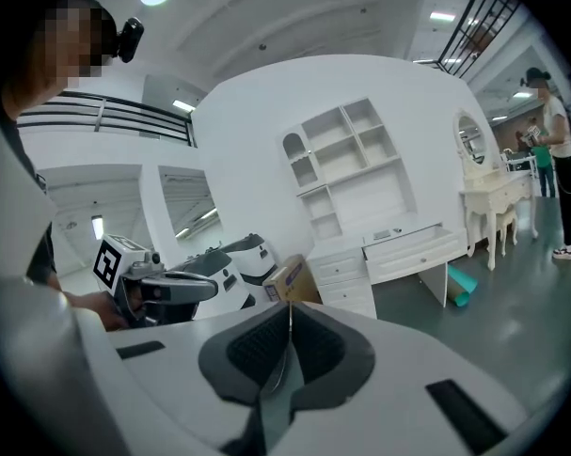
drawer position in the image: (416, 247)
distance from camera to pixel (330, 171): 1.40 metres.
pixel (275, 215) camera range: 1.74 metres.
